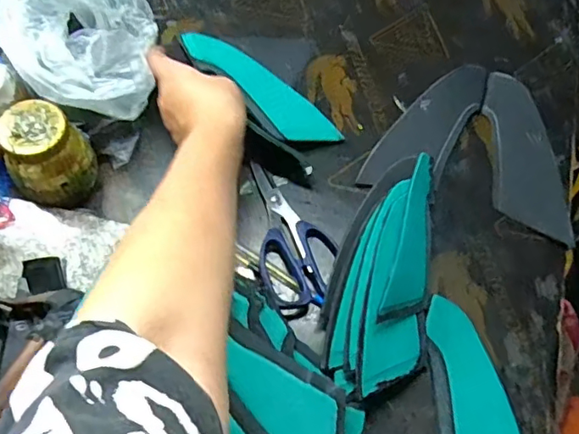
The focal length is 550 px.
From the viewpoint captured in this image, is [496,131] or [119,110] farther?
[496,131]

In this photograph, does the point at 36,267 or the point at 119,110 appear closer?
the point at 36,267

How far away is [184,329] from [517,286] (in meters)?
0.35

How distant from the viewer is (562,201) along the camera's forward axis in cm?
53.6

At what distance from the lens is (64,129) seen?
1.494ft

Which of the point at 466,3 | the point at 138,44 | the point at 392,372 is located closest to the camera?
the point at 392,372

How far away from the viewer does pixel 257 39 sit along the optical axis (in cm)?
62.0

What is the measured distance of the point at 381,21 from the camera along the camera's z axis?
647 mm

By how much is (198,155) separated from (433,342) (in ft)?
0.84

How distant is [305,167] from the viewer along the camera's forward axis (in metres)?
0.55

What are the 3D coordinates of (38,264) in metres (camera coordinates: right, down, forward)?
(-0.204, 0.039, 0.450)

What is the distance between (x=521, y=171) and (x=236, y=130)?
30.2 centimetres

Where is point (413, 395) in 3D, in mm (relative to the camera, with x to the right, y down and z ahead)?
(103, 149, 460)

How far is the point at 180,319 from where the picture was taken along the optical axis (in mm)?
277

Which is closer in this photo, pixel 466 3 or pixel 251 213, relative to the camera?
pixel 251 213

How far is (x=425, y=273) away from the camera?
0.49 metres

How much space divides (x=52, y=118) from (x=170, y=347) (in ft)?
0.90

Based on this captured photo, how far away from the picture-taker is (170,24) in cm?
62.8

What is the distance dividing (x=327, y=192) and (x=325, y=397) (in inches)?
8.24

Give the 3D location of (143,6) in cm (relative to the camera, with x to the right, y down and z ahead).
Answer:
(-13.4, -19.3, 50.6)

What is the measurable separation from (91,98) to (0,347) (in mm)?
216

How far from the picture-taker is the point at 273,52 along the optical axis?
61.3cm

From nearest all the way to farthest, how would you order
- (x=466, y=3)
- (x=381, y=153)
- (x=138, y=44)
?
(x=138, y=44), (x=381, y=153), (x=466, y=3)
